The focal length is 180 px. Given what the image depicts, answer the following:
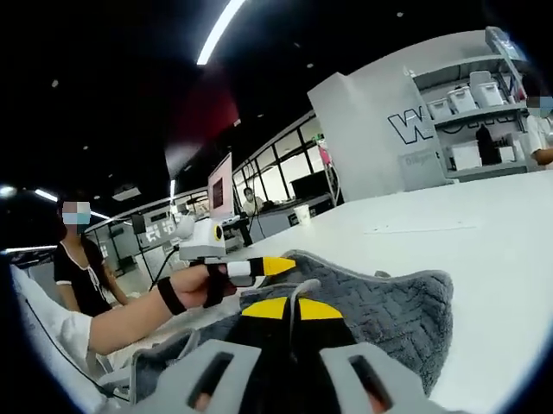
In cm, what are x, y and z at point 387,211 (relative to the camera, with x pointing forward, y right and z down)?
(57.8, 35.8, -1.4)

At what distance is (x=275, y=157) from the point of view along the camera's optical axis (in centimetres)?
478.6

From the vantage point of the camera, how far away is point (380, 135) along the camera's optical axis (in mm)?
2134

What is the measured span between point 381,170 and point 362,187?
400 millimetres

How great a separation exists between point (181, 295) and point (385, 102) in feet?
9.496

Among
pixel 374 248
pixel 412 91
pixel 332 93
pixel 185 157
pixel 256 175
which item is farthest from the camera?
pixel 256 175

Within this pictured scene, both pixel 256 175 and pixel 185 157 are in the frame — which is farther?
pixel 256 175

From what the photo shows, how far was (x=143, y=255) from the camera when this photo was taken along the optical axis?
2673 millimetres

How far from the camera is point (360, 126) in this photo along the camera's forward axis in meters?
2.250

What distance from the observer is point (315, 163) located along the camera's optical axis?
3.868 m

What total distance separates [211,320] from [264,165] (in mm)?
5239

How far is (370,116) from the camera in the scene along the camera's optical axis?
2.127m

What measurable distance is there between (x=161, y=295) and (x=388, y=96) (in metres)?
2.938

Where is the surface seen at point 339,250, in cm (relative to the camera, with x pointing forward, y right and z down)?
(39.9, 12.0, 8.0)

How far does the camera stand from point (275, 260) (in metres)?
0.251

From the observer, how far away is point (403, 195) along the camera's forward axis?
768 millimetres

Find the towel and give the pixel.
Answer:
(389,302)

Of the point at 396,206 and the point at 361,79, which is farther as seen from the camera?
the point at 361,79
